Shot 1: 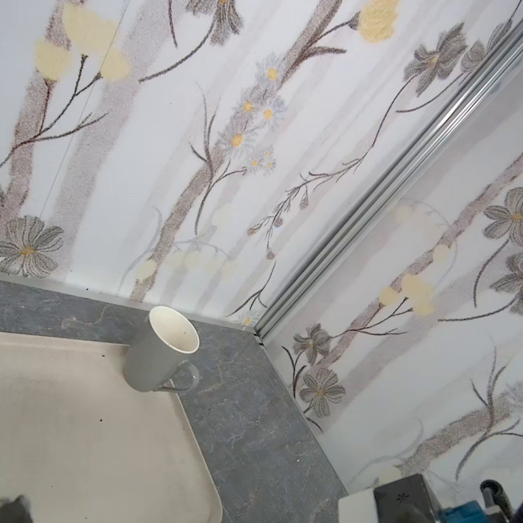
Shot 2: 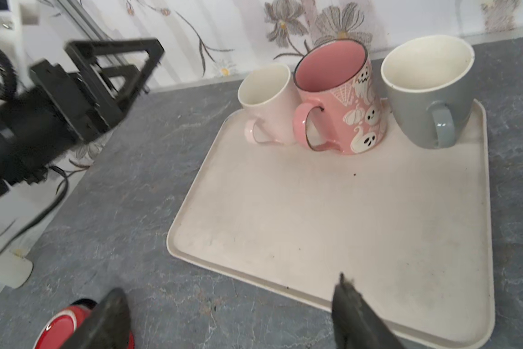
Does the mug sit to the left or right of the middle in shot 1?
left
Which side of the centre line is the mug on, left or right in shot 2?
right
